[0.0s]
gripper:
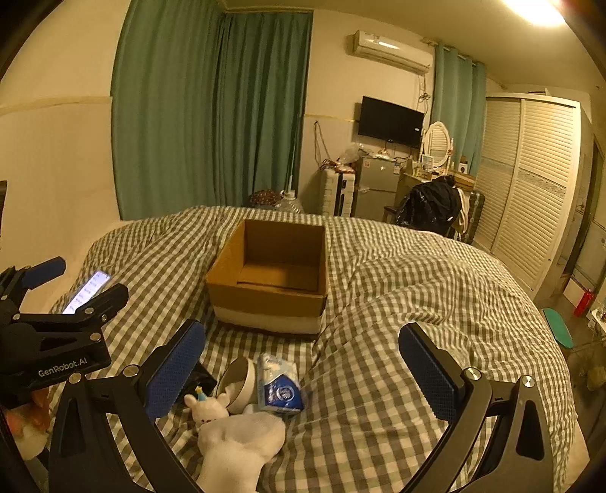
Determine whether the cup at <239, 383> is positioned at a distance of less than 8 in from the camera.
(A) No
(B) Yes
A
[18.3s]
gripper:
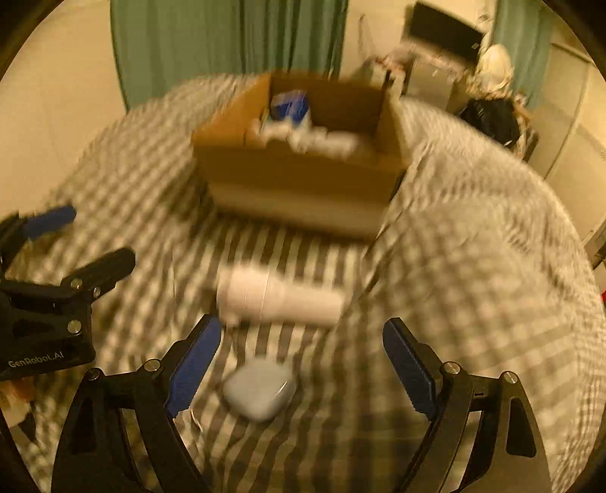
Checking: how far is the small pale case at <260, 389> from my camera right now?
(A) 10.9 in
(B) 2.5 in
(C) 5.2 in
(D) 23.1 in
C
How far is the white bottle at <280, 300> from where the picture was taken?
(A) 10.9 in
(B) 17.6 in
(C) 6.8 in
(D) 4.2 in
C
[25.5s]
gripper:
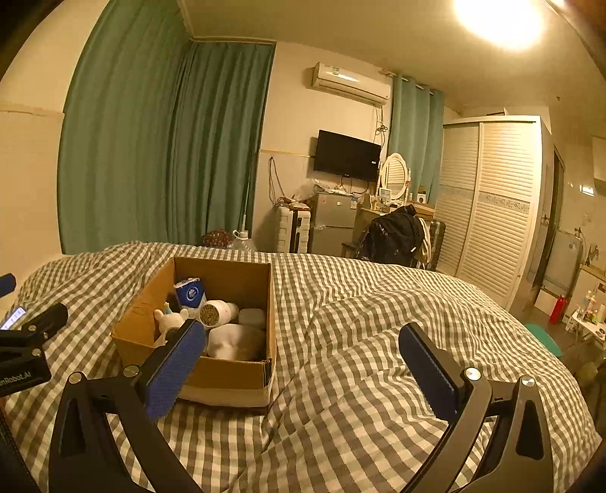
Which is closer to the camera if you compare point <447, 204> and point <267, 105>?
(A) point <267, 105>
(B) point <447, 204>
A
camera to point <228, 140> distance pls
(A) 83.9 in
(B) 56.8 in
A
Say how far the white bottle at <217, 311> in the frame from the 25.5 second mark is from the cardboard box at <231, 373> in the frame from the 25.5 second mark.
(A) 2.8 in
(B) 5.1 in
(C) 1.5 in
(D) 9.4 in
B
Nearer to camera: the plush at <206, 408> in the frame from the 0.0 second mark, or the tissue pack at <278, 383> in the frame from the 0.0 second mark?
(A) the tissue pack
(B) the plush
B
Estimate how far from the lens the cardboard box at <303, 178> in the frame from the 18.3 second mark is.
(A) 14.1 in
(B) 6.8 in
B
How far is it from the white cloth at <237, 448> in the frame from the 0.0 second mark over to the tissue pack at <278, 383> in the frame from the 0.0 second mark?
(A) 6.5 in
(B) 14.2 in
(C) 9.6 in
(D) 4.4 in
D
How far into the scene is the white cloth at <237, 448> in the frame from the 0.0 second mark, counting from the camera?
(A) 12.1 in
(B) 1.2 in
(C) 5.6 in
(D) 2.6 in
C
